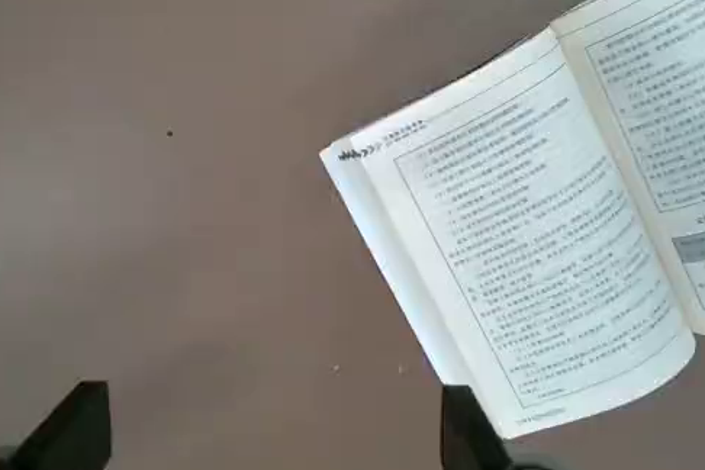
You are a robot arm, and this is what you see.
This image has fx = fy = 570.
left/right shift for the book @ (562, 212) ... right: 15.8 centimetres
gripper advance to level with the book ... 18.9 centimetres
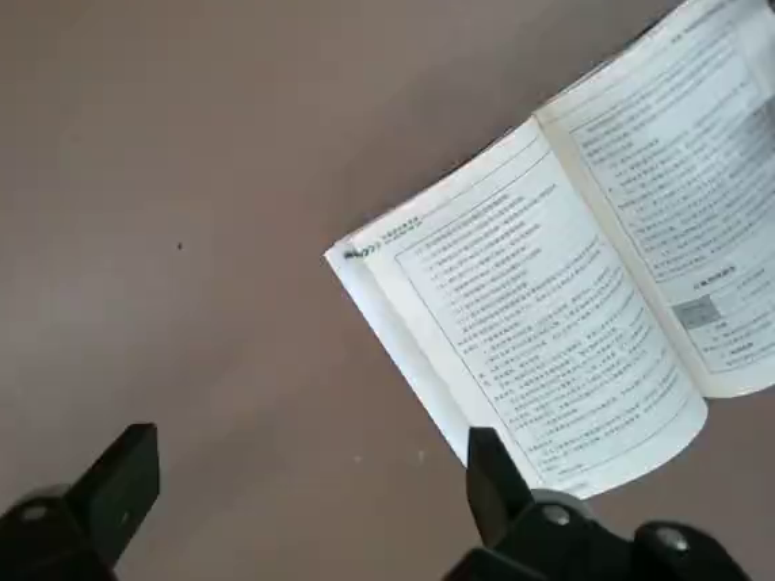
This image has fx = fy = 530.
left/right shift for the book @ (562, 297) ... right: 14.2 centimetres
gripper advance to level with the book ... 17.5 centimetres
